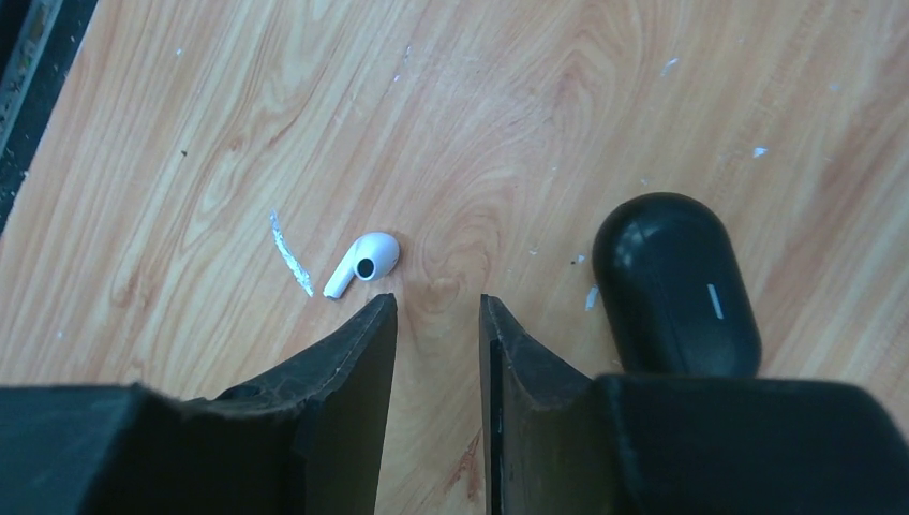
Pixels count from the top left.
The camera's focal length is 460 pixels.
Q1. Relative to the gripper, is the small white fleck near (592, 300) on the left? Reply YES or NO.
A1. NO

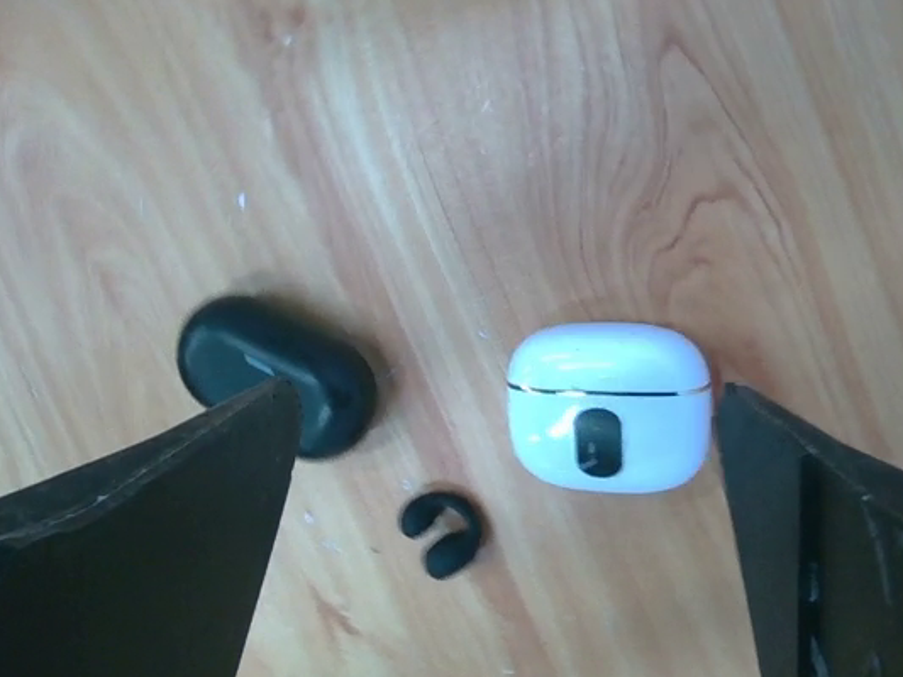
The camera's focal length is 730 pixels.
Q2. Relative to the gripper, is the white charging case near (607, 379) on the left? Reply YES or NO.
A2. NO

